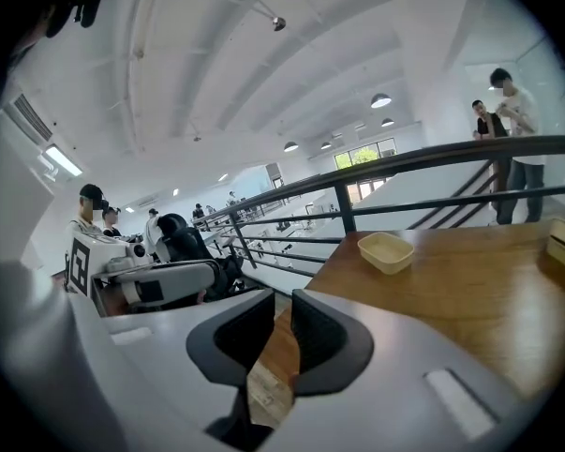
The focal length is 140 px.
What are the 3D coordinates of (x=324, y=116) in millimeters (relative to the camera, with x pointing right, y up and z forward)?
(1474, 3865, 4124)

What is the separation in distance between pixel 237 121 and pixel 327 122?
10.883 feet

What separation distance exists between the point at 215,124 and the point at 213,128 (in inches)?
7.26

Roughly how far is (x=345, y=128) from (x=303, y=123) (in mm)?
1764

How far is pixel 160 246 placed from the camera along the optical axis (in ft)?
2.84

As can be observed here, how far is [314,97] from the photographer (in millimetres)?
3062

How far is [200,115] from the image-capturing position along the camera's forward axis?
268.9 cm

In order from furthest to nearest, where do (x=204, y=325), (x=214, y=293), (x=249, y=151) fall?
(x=249, y=151), (x=214, y=293), (x=204, y=325)

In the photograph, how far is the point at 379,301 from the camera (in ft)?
0.85

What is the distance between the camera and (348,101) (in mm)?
3288

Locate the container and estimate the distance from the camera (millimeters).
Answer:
(386,251), 389 millimeters

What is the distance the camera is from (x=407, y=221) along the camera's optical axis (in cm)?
159.9

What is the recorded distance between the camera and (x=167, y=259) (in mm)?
945

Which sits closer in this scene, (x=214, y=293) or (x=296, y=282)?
(x=214, y=293)

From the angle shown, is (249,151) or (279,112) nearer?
(279,112)

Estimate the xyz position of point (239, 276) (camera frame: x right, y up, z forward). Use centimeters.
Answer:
(-40.1, -46.7, 125.8)

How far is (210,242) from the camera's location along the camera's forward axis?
1.80 m

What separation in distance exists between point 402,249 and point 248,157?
517.2 centimetres
